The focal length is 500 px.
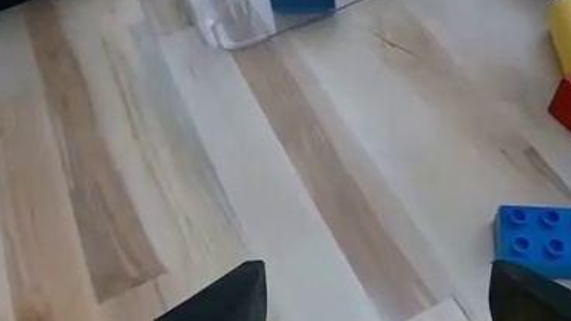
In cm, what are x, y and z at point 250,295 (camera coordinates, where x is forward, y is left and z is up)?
(8.7, 0.6, -2.4)

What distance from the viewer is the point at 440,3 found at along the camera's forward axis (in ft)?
1.200

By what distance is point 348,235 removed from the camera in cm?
27.3

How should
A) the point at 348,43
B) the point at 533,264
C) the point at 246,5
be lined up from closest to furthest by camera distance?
the point at 533,264
the point at 348,43
the point at 246,5

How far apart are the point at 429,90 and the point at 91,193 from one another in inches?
8.75

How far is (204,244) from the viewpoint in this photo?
0.283m

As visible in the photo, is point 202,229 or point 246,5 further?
point 246,5

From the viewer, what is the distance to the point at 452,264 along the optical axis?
253mm

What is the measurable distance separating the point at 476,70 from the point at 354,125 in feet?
0.301

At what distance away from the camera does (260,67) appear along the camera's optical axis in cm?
35.6

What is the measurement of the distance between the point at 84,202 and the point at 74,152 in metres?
0.042

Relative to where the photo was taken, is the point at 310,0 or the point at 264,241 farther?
the point at 310,0

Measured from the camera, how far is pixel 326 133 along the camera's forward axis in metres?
0.315

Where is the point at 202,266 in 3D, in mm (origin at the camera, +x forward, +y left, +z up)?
(276, 45, -58)

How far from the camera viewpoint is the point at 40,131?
35.3 centimetres

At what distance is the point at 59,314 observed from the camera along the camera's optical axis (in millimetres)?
274

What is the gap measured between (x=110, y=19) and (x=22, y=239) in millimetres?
190

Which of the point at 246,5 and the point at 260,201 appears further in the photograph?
the point at 246,5

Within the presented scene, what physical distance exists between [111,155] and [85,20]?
5.58 inches

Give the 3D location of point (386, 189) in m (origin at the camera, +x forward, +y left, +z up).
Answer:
(0.285, -0.059, -0.017)

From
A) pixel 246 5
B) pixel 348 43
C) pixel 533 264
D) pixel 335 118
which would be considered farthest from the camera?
pixel 246 5

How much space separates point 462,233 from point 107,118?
0.243 meters

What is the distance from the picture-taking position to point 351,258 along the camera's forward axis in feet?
0.868
